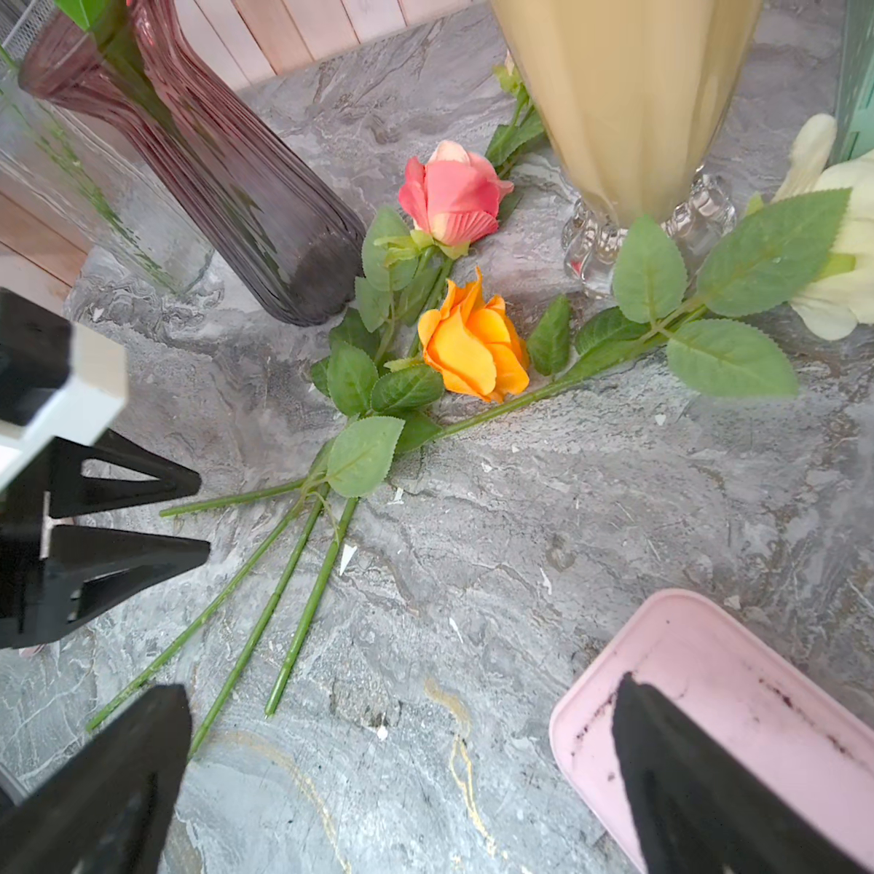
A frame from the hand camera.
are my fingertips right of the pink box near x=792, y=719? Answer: Nope.
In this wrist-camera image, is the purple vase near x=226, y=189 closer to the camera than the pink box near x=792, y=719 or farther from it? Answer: Farther.
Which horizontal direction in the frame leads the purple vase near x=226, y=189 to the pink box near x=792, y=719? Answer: Right.
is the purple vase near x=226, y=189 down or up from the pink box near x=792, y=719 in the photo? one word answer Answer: Up.
